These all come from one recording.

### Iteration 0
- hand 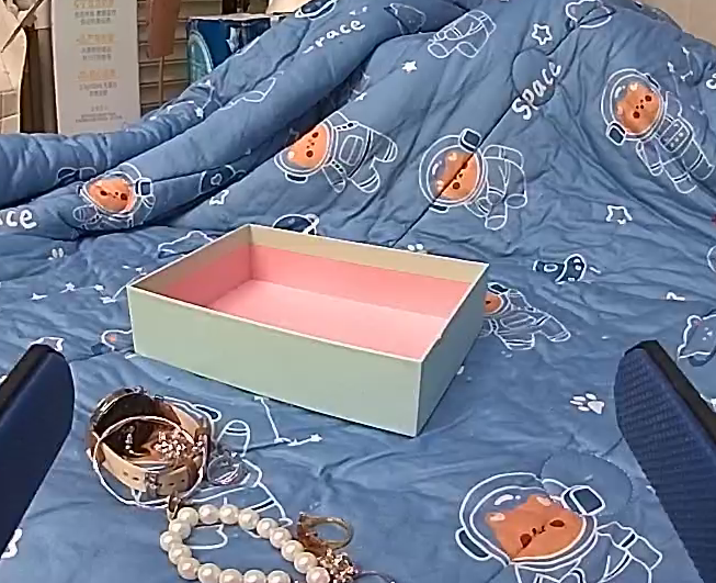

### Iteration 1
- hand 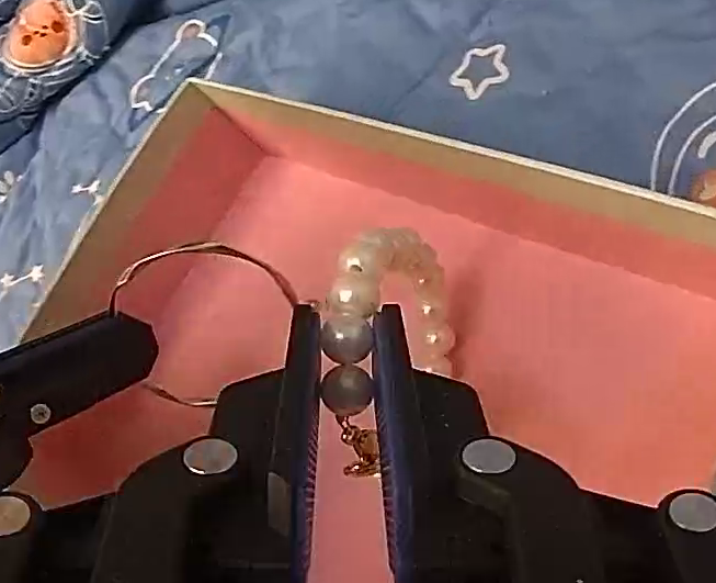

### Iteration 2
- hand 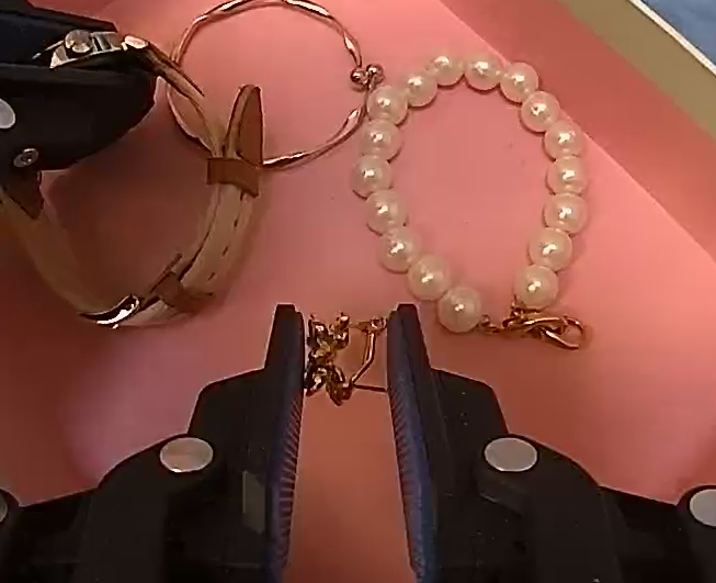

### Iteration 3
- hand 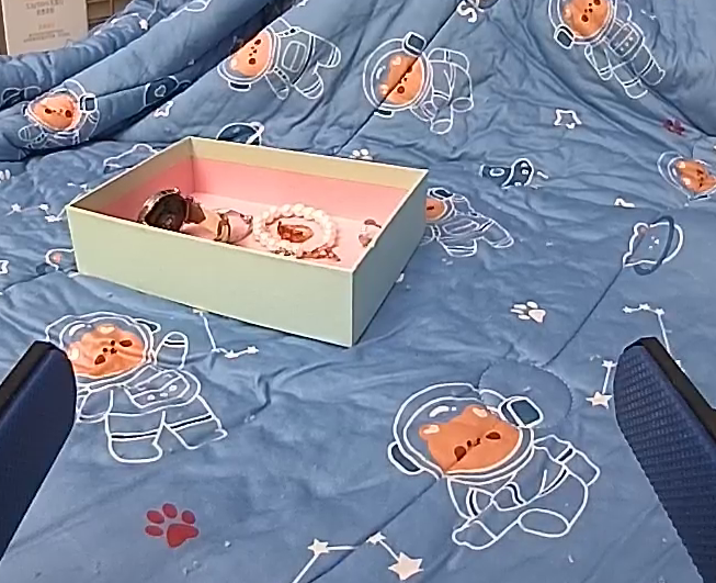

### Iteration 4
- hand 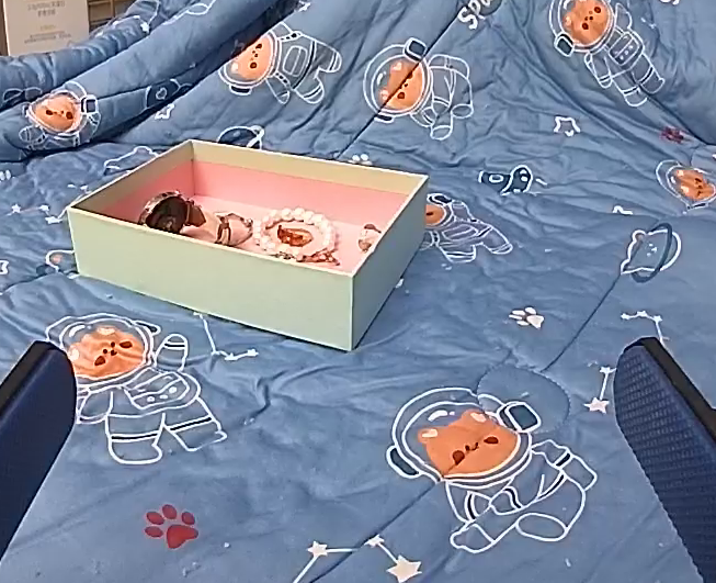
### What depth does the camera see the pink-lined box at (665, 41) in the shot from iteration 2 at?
Roughly 11.3cm.

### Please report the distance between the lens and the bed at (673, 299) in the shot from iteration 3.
It's about 40.4cm away.

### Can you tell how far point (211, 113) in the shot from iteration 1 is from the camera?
Maybe 23.1cm.

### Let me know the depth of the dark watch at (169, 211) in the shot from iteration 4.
Roughly 44.6cm.

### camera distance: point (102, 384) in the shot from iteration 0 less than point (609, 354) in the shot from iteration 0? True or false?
true

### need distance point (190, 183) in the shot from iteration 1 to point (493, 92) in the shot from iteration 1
roughly 11.2cm

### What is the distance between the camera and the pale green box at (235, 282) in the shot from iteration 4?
Approximately 37.5cm.

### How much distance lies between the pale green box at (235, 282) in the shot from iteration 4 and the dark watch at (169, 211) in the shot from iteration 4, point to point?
Straight line: 10.5cm.

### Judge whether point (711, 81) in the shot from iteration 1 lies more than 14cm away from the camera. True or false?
true

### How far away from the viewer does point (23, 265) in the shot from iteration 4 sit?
Roughly 41.6cm.

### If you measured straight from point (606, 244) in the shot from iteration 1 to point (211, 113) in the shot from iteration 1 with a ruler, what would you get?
roughly 14.5cm

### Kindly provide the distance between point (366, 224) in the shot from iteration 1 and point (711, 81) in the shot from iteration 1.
About 11.8cm, straight-line.

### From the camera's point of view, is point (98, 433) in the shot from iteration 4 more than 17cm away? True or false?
true

